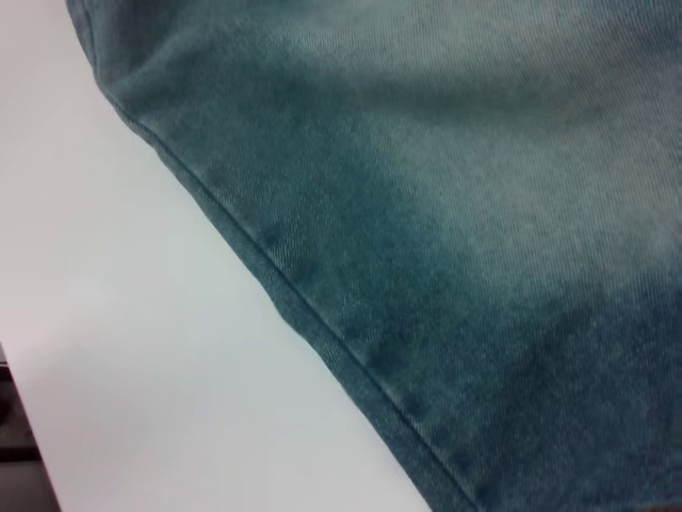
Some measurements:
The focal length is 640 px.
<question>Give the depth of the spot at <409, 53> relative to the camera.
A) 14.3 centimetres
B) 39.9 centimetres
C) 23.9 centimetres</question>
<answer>C) 23.9 centimetres</answer>
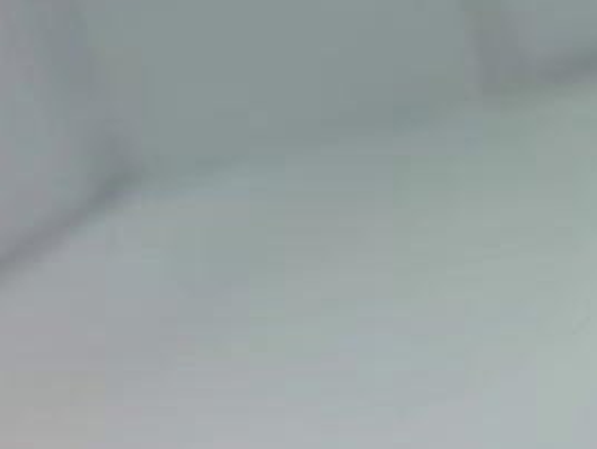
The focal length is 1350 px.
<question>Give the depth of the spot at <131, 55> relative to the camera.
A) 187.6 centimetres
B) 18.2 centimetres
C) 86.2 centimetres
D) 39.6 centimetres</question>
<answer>C) 86.2 centimetres</answer>
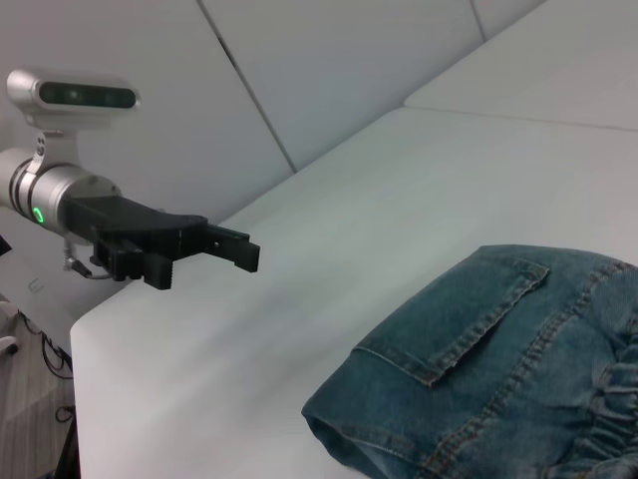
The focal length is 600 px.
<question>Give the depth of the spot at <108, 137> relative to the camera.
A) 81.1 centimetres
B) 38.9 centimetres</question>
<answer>A) 81.1 centimetres</answer>
